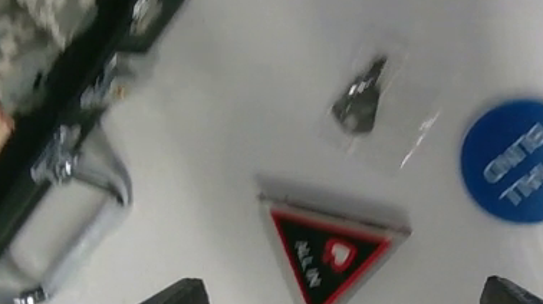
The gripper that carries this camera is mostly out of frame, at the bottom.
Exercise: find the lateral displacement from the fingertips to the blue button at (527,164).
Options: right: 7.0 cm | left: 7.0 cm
right: 7.0 cm
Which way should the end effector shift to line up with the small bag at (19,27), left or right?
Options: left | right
left
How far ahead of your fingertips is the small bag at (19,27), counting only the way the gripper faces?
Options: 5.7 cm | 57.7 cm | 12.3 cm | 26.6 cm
12.3 cm
